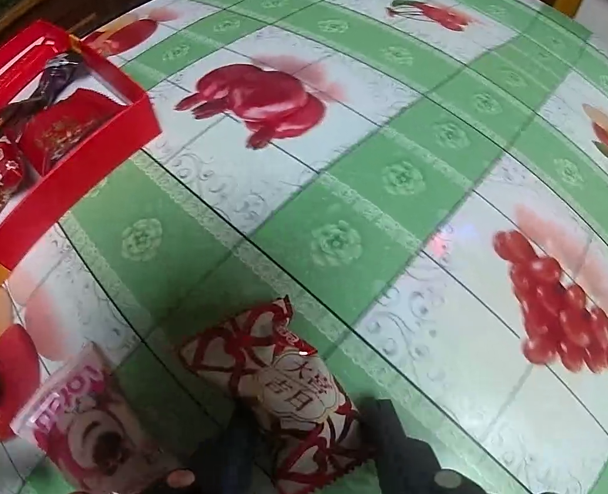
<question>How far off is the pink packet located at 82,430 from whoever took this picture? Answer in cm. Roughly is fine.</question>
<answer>10 cm</answer>
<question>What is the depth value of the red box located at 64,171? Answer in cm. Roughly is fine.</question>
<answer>15 cm</answer>
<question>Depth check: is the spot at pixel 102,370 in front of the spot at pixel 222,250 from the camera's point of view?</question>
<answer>yep</answer>
